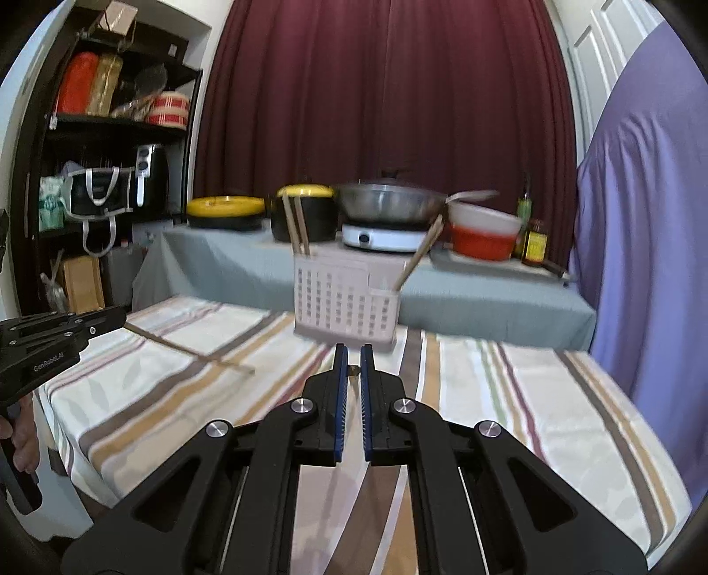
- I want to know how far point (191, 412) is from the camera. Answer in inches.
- By my estimate, point (191, 412) is 10.1 inches from the camera.
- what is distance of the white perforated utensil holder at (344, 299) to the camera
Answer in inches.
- The white perforated utensil holder at (344, 299) has a depth from the camera of 17.4 inches.
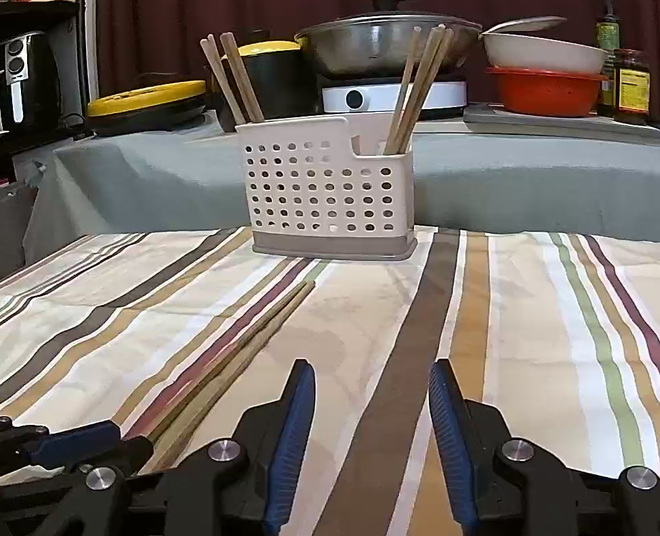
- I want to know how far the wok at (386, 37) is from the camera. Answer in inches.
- By my estimate, the wok at (386, 37) is 21.4 inches from the camera.
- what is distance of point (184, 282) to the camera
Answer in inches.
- Point (184, 282) has a depth from the camera of 16.7 inches.
